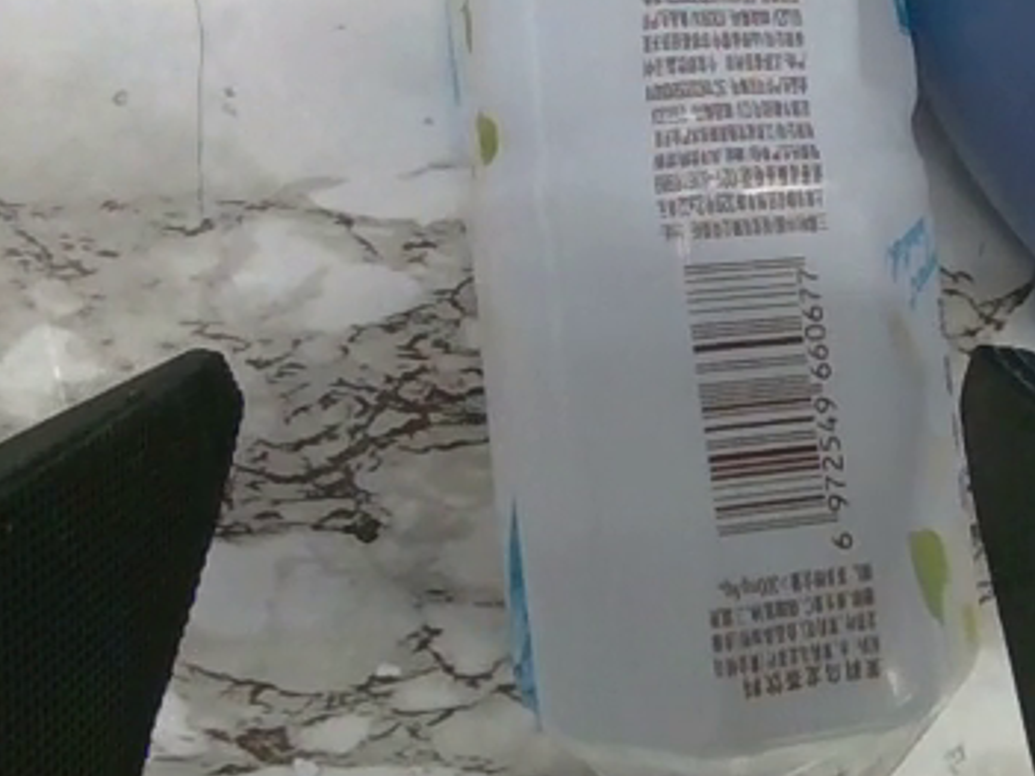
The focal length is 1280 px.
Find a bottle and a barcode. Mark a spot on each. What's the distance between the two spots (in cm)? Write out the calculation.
Bottle: at (676, 16), depth: about 15.1 cm
Barcode: at (744, 290), depth: about 14.9 cm
Difference across the image: about 3.3 cm
Depth difference = 15.1 - 14.9 = 0.2 cm
Total distance = sqrt(difference across the image^2 + depth difference^2) = sqrt(3.3^2 + 0.2^2) = 3.3 cm
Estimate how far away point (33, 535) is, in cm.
10.1
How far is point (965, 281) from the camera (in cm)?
22.6
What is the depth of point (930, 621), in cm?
15.3
